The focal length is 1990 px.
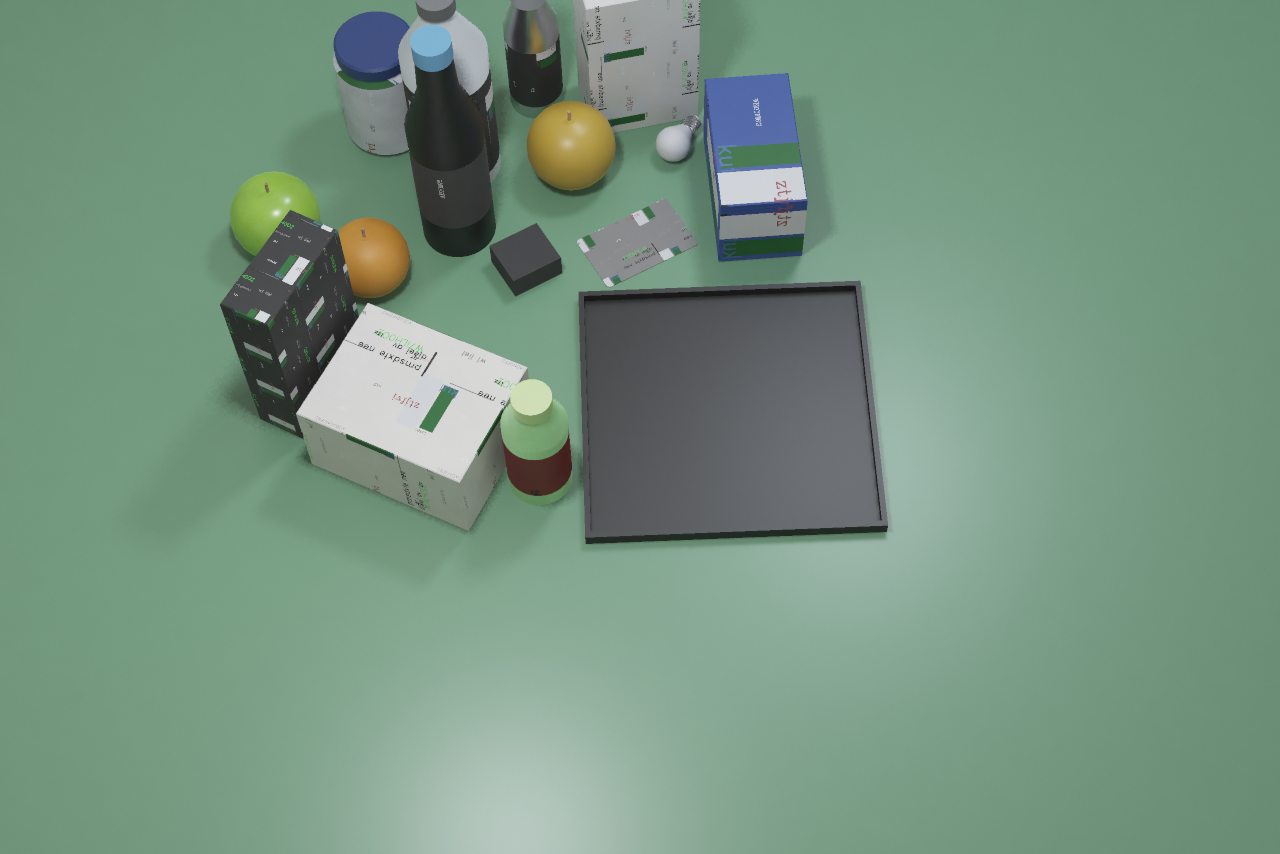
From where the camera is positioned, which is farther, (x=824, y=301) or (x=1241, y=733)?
(x=824, y=301)

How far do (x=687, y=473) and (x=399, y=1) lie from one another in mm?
542

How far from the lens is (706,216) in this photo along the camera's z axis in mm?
1642

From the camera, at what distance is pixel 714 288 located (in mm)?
1593

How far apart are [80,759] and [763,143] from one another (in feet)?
2.30

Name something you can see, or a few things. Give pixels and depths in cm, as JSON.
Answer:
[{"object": "bottle", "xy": [536, 444], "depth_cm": 143.4}, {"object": "box", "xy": [290, 316], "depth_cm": 142.6}]

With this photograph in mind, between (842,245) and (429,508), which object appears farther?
(842,245)

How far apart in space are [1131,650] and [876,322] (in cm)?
33.1

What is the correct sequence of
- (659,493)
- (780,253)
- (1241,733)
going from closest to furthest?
(1241,733)
(659,493)
(780,253)

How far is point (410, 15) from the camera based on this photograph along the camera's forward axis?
5.757 ft

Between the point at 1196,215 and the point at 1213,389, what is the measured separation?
168mm

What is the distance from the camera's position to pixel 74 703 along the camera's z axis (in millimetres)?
1433

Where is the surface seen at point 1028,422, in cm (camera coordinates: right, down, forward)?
(30.1, -0.3, 154.0)

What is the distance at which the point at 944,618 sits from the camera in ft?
4.79

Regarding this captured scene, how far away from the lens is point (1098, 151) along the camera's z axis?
1.67 metres

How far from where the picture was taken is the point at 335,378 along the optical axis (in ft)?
4.84

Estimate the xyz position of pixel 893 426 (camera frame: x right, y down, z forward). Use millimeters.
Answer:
(197, 0, 1540)

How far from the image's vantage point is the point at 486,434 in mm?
1451
